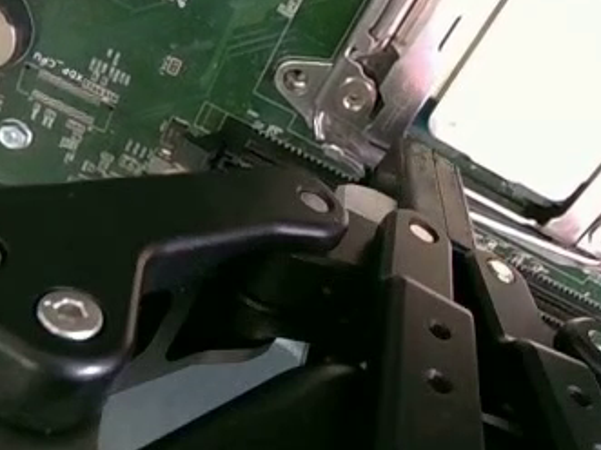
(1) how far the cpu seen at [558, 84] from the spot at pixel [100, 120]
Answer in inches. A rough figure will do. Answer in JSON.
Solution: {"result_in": 4}
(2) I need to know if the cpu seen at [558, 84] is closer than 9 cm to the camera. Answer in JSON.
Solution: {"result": false}
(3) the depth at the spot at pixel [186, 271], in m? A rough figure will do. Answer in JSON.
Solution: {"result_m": 0.09}
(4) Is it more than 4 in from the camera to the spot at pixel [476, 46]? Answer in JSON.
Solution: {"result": true}
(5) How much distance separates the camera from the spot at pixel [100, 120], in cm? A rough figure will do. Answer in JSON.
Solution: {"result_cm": 17}
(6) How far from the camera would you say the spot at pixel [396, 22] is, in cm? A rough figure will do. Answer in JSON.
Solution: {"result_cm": 15}
